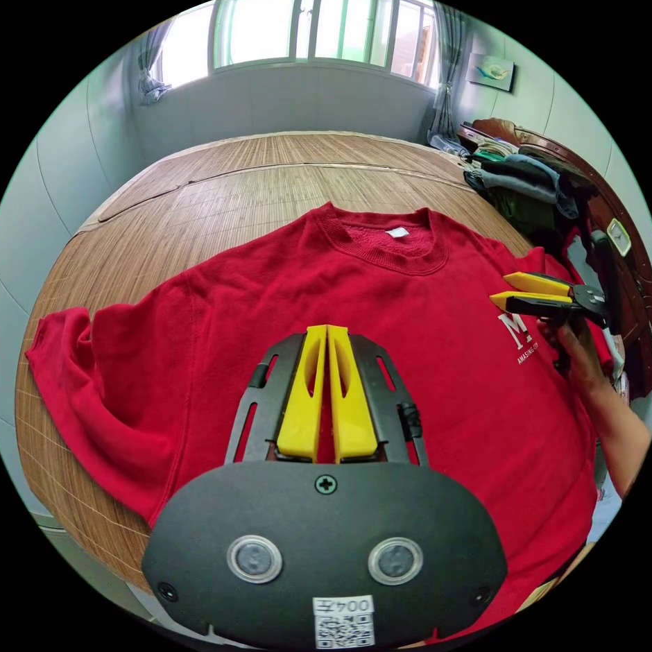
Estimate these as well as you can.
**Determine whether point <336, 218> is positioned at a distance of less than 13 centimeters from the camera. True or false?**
false

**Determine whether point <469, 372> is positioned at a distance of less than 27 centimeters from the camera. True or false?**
true

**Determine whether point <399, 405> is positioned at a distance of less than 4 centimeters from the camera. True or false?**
false

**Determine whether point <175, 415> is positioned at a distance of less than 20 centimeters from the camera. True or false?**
true

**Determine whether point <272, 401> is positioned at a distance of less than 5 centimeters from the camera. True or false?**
false

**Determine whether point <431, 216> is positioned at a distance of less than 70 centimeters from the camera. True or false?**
true

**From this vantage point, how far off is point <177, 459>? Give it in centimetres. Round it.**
10

